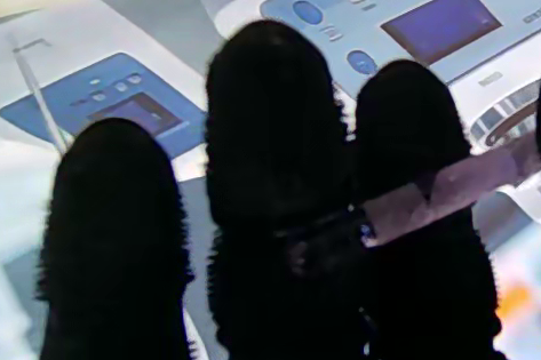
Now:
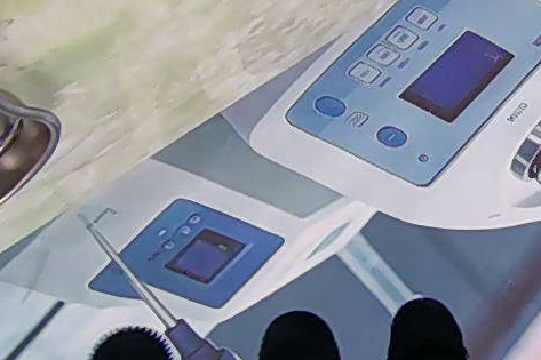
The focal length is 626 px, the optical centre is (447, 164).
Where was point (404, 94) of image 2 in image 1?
[385, 25]
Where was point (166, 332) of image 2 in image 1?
hidden
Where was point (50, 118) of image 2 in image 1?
out of view
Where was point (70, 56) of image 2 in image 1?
out of view
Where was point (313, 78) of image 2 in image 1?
out of view
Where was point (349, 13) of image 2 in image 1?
out of view
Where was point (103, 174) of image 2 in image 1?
out of view
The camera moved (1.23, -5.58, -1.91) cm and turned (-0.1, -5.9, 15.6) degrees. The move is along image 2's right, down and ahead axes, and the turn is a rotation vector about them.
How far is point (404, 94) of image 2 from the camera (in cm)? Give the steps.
In image 1: (385, 25)
Lens distortion: small
With the camera's turn undone = (385, 25) rotated by (0.1, 5.9, -15.6) degrees = (414, 38)
Parallax in y = 38 - 94 = -56 px
Pixels from centre = 38 - 164 = -126 px
Depth = (focal length * move down - pixels from centre * move ahead) / parallax = (626 * (-5.58) - (-126) * (-1.91)) / (-56) = (-3493.08 - 240.66) / (-56) = -3733.74 / (-56) = 66.7 cm
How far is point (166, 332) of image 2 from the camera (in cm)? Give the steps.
In image 1: hidden, so can't triangulate
Depth ~ 52.4 cm
